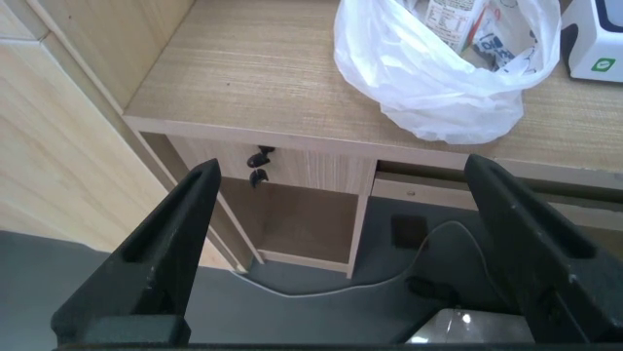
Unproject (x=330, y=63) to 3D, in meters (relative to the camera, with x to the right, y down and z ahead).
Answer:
(0.027, -0.152, 0.411)

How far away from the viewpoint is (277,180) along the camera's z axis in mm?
468

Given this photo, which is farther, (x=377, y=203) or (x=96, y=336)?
(x=377, y=203)

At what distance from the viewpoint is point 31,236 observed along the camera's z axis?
109.4cm

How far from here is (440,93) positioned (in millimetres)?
293

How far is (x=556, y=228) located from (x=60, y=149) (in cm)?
55.8

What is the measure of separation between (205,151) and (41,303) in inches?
37.59

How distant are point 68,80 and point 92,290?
344 mm

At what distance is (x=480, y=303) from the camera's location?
878 millimetres

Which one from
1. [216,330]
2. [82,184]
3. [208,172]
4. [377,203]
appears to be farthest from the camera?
[377,203]

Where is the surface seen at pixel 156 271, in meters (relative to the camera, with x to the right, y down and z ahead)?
(-0.038, 0.022, 0.079)

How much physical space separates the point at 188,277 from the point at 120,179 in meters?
0.485

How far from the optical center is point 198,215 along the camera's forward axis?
0.106 meters

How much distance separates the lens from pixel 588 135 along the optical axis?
0.346 metres

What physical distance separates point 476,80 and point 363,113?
0.398 feet

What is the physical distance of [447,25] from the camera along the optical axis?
0.367 metres

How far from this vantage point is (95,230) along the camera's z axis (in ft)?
2.520

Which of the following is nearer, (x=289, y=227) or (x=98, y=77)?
(x=98, y=77)

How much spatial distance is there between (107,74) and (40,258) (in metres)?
1.032

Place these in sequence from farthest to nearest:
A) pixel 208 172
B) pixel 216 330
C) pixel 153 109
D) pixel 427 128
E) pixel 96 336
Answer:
1. pixel 216 330
2. pixel 153 109
3. pixel 427 128
4. pixel 208 172
5. pixel 96 336

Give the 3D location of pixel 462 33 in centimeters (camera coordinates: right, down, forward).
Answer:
(17.9, -17.2, 36.9)

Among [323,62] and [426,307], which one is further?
[426,307]

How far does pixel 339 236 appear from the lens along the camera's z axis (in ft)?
2.892
